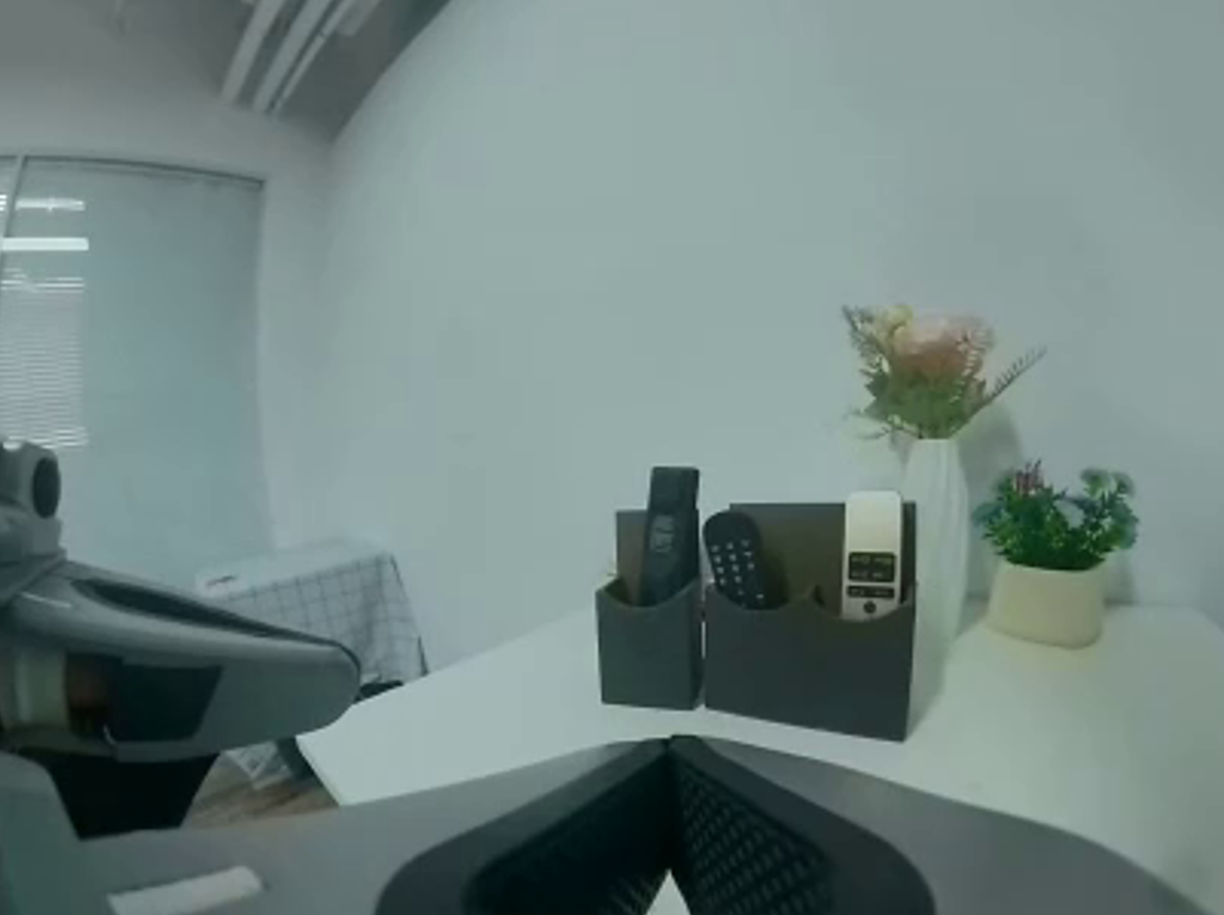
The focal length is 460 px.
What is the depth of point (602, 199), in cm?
77.9
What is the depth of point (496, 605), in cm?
112.1
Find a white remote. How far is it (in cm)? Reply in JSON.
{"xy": [871, 553], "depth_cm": 32.3}
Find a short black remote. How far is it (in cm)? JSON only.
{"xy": [743, 559], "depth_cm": 35.2}
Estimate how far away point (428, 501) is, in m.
1.234
